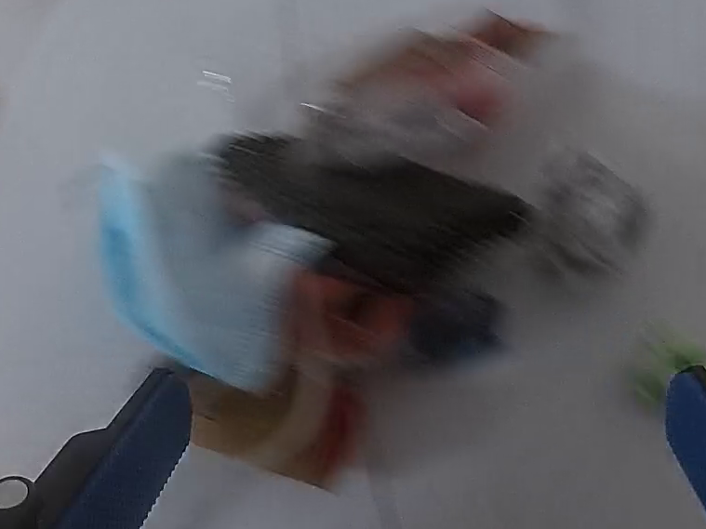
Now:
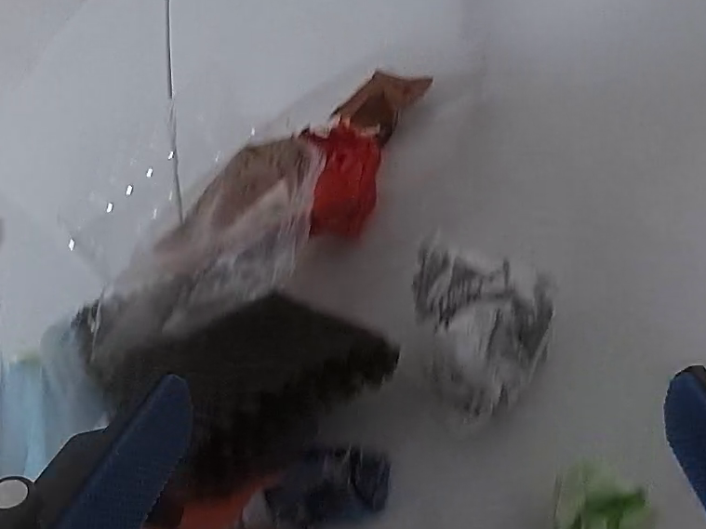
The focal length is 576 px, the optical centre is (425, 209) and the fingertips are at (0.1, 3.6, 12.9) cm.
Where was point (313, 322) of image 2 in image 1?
[457, 184]
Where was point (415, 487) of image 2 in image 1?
[523, 333]
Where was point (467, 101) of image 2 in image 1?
[562, 56]
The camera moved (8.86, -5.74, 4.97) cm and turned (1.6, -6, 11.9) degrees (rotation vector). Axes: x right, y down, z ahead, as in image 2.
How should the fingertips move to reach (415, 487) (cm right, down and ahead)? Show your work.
Same point in image 1: (523, 333)
Lens distortion: noticeable, but triangulation still works here
Corrected for the turn = (523, 333) rotated by (-1.6, 6, -11.9) degrees = (613, 323)
Disparity in x = 613 - 415 = 198 px
Pixels from centre = 613 - 425 = 188 px
Depth = (focal length * move right - pixels from centre * move ahead) / disparity = (576 * 8.86 - 188 * 4.97) / 198 = (5103.36 - 934.36) / 198 = 4169 / 198 = 21.1 cm
Right of the camera ≈ -0.4 cm
Down from the camera ≈ 11.1 cm
Offset = (right, down, depth) - fingertips = (-0.4, 11.1, 21.1) - (0.1, 3.6, 12.9) = (-0.5, 7.5, 8.2) cm
Between the fingers? no
